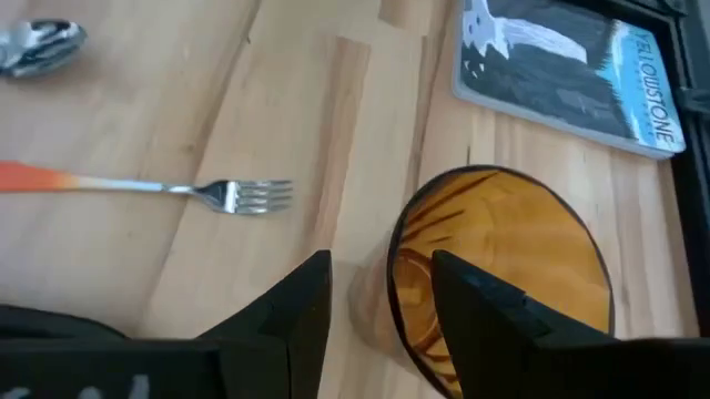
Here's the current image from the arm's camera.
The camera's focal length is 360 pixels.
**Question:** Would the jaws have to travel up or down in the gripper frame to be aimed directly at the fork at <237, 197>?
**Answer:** For pointing at the fork at <237, 197>, the required vertical shift in the gripper's own frame is down.

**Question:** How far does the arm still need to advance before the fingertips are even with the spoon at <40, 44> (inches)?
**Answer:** Estimated 5.6 in.

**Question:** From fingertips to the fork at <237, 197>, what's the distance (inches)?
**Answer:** 5.8 in from the fingertips.

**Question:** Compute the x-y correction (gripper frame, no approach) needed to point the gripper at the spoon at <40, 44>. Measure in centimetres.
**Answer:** It's 20.3 cm to the left and 6.9 cm up.

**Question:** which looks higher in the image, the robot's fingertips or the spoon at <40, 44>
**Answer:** The spoon at <40, 44> is higher in the image.

